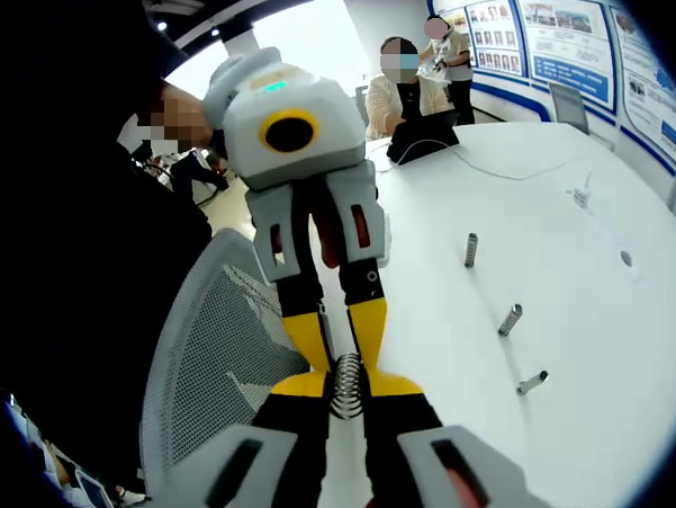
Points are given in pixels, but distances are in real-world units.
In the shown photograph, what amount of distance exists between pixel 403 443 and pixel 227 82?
0.547 ft

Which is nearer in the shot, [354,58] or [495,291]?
[495,291]

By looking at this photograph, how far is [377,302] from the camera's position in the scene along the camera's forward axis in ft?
0.395

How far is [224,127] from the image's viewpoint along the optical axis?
0.092 metres

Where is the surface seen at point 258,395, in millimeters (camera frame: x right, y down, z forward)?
(-105, 182, 254)

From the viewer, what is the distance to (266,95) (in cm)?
8.1

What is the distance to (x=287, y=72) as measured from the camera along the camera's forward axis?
85 mm

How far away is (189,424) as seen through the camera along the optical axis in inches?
6.47

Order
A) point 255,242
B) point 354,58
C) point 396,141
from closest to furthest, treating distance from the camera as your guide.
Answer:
point 255,242, point 396,141, point 354,58

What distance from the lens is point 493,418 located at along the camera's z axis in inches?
6.43

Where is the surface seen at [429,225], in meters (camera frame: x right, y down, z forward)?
(0.157, -0.049, 0.387)

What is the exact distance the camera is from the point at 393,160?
23.03 inches

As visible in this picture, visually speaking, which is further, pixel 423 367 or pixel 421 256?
pixel 421 256

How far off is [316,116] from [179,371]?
265 mm

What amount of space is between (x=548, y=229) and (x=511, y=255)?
115mm

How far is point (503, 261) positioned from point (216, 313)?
1.318 ft

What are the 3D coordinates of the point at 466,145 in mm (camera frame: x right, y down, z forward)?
(365, -315, 558)

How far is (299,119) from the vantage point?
0.090m

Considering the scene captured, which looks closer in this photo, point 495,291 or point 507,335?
point 507,335

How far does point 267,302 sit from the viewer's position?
330mm

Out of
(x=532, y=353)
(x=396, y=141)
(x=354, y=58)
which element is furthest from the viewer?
(x=354, y=58)

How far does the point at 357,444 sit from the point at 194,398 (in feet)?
0.608

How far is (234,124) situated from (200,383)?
0.849ft
